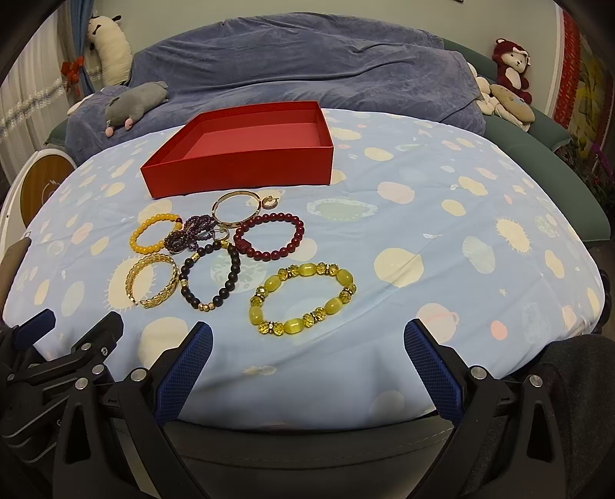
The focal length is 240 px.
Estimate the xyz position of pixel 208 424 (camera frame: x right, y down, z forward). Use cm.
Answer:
(-6.6, 11.0, 12.0)

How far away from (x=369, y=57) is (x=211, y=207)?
1.396 meters

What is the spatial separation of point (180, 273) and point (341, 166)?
24.3cm

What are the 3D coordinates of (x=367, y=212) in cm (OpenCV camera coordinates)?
(6.2, -4.8, 24.5)

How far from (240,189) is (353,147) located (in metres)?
0.200

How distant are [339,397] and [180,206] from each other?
0.265 metres

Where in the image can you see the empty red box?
(238, 169)

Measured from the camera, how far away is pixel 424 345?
0.089m

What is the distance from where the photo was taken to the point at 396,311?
0.170 meters

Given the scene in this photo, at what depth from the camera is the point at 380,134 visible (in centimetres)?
40.3

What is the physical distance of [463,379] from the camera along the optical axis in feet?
0.203

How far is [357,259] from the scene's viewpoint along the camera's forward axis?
8.04 inches

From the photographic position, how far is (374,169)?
307 millimetres

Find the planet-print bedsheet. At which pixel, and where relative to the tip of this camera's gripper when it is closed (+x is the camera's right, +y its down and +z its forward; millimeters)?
(442, 230), offset (144, -66, 99)

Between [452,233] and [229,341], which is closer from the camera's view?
[229,341]

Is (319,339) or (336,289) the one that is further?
(336,289)

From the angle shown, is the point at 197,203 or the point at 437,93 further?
the point at 437,93

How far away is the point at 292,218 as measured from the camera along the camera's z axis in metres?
0.234

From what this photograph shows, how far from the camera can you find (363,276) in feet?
0.633
